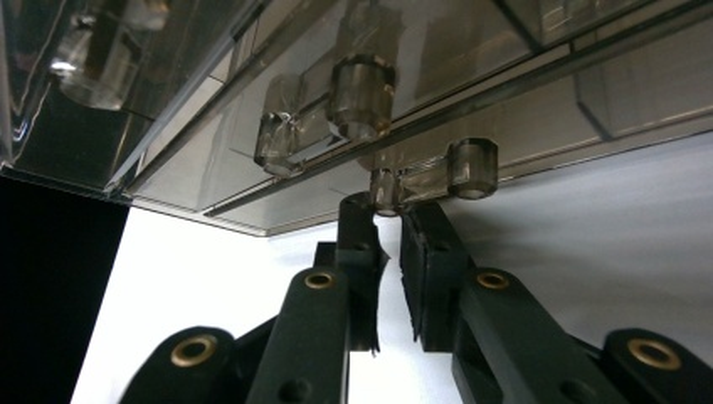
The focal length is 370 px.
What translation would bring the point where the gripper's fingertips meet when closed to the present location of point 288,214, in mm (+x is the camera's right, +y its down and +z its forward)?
(-36, -1, 32)

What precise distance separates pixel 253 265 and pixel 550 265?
0.147 meters

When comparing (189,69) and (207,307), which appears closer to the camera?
(189,69)

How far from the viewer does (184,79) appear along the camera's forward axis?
0.067 m

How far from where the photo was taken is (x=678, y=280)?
0.065 metres

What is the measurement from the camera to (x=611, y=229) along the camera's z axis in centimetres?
7.4

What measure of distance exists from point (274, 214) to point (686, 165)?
0.124 meters

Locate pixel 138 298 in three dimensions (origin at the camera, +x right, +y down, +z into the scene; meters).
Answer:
(-0.214, 0.096, 0.357)

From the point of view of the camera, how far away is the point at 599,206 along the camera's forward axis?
77mm

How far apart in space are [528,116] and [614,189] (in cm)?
2.6

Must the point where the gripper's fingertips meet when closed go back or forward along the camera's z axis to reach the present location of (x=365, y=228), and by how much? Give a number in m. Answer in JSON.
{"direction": "back", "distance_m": 0.034}

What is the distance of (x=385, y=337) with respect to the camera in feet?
0.365

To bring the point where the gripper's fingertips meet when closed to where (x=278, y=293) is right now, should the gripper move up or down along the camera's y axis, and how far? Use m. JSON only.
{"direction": "down", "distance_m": 0.035}

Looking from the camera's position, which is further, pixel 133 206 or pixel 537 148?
pixel 133 206

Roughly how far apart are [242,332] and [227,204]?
78 mm

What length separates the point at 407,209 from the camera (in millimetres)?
88

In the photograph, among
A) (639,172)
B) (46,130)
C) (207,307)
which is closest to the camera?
(639,172)

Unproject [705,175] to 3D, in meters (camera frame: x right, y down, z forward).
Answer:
(0.063, -0.005, 0.065)

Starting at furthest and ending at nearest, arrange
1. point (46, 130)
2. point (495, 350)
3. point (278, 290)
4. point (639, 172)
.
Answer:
1. point (278, 290)
2. point (46, 130)
3. point (639, 172)
4. point (495, 350)

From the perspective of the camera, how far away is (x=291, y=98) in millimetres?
69

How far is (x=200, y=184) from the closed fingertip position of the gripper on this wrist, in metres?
0.060

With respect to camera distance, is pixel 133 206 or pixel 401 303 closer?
pixel 401 303

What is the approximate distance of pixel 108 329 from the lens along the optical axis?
43.5 cm

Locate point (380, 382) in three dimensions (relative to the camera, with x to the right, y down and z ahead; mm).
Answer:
(7, 54, 108)

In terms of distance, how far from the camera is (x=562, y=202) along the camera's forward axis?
82mm

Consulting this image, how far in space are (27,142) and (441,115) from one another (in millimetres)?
111

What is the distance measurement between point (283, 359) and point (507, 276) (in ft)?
0.134
